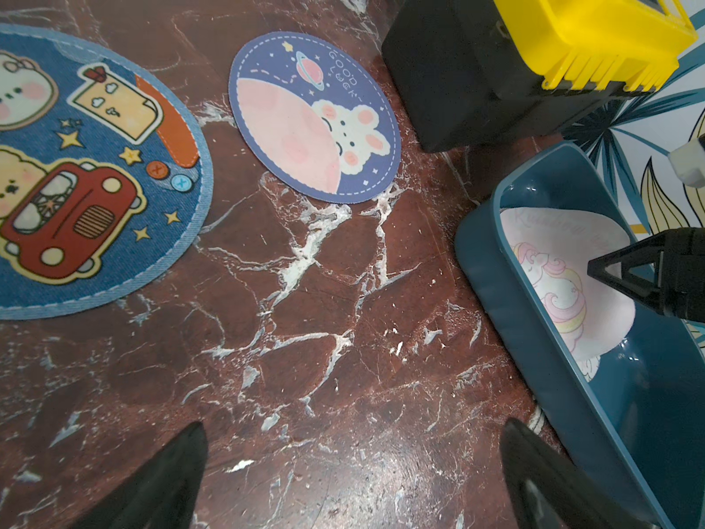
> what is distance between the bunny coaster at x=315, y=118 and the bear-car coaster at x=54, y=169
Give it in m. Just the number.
0.196
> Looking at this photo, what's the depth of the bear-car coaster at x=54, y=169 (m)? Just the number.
0.181
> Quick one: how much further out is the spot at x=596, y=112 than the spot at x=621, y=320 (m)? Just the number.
0.196
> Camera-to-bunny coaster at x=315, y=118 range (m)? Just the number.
0.285
